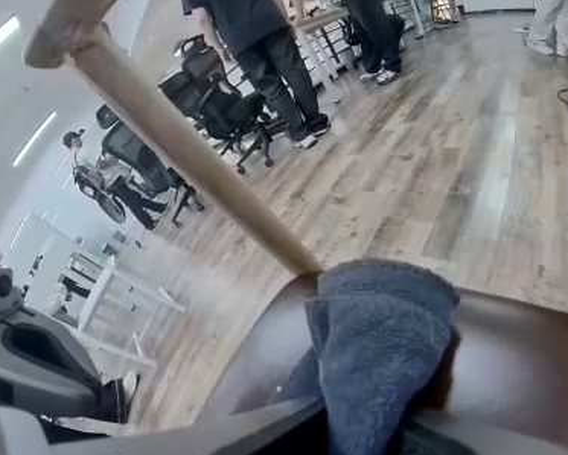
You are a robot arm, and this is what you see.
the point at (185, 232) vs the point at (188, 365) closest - the point at (188, 365)
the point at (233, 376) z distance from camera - 0.174 metres
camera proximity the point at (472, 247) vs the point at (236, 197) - the point at (236, 197)
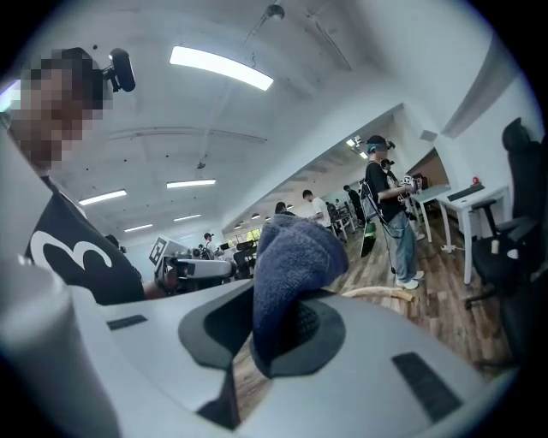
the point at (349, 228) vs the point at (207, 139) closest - the point at (207, 139)
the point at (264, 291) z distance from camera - 0.075 metres
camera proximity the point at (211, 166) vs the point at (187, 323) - the point at (187, 323)
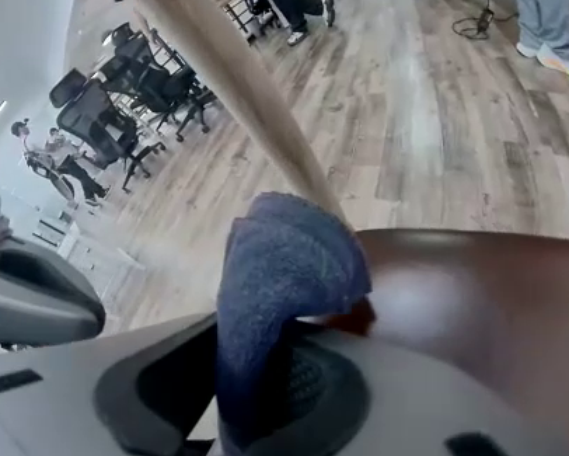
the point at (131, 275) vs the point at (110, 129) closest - the point at (131, 275)
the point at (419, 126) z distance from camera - 0.680 metres
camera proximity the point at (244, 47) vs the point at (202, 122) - the point at (244, 47)
